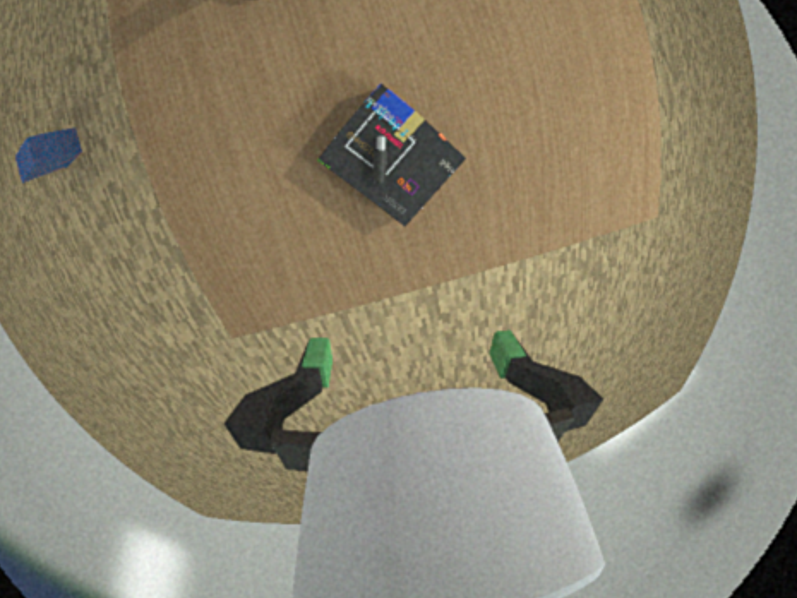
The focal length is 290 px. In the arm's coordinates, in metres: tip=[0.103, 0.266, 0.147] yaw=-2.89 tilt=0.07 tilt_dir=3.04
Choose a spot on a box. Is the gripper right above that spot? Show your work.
Box: at (405, 149)
Spot straight below the gripper: (377, 214)
Gap right in the image ~ 0.025 m
Gap up in the image ~ 0.074 m
Image right, in the arm's axes = (cos(yaw), sin(yaw)) = (cos(-2.89), sin(-2.89)) = (-0.969, -0.249)
Image up, in the arm's axes = (-sin(yaw), cos(yaw)) = (0.249, -0.969)
Move = gap right * image right + gap up * image up = 0.025 * (-0.969, -0.249) + 0.074 * (0.249, -0.969) = (-0.006, -0.078) m
New position = tip + move = (0.103, 0.266) + (-0.006, -0.078) = (0.097, 0.188) m
Length of the move = sqrt((-0.006)**2 + (-0.078)**2) = 0.078 m
Lined up (within 0.02 m)? 0.078 >= 0.02, so no
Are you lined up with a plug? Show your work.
Plug: at (379, 160)
Spot straight below the gripper: (377, 214)
Gap right in the image ~ -0.001 m
Gap up in the image ~ 0.066 m
Image right, in the arm's axes = (cos(yaw), sin(yaw)) = (cos(-2.89), sin(-2.89)) = (-0.969, -0.249)
Image up, in the arm's axes = (-sin(yaw), cos(yaw)) = (0.249, -0.969)
Move = gap right * image right + gap up * image up = -0.001 * (-0.969, -0.249) + 0.066 * (0.249, -0.969) = (0.017, -0.064) m
New position = tip + move = (0.103, 0.266) + (0.017, -0.064) = (0.120, 0.202) m
Length of the move = sqrt(0.017**2 + (-0.064)**2) = 0.066 m
Lined up (within 0.02 m)? 0.066 >= 0.02, so no
